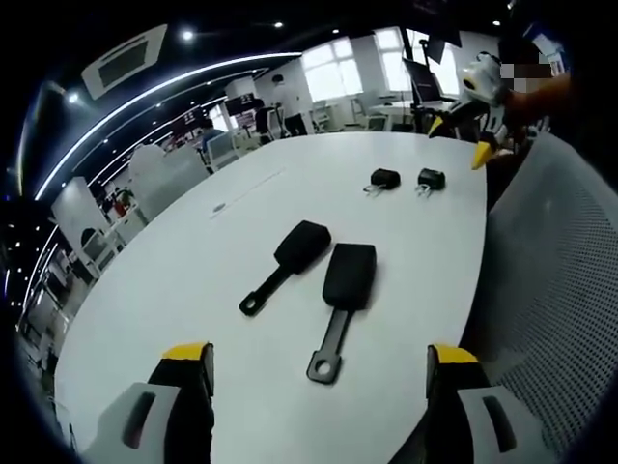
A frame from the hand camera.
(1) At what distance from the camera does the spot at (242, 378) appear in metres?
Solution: 0.172 metres
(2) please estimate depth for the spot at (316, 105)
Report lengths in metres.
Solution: 3.491 metres
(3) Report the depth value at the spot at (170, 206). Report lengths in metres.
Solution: 0.705 metres
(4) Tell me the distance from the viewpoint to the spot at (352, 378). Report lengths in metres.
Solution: 0.155 metres
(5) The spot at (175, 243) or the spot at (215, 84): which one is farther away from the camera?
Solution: the spot at (215, 84)
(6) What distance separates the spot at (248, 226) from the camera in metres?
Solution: 0.380 metres
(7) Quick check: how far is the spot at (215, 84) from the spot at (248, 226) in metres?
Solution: 5.885 metres
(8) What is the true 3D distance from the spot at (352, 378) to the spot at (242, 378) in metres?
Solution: 0.113 metres
